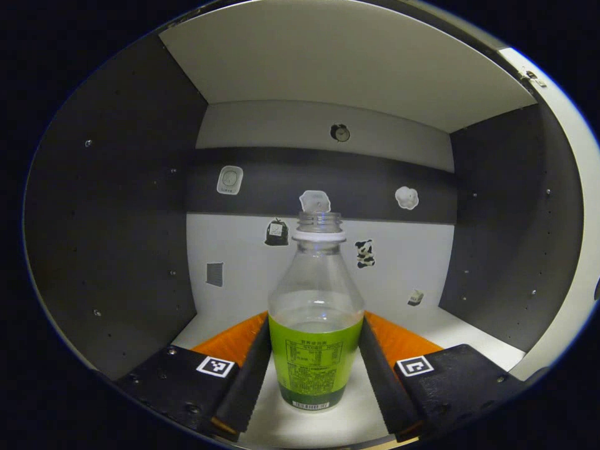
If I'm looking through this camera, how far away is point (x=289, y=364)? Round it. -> 0.10 metres or so.
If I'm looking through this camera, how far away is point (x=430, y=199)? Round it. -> 0.30 metres or so.
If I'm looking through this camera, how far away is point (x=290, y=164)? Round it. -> 0.29 metres or so.
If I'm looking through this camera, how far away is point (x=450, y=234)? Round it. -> 0.31 metres or so.
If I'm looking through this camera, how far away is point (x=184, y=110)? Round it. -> 0.21 metres or so.
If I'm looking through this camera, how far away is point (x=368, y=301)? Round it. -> 0.31 metres or so.
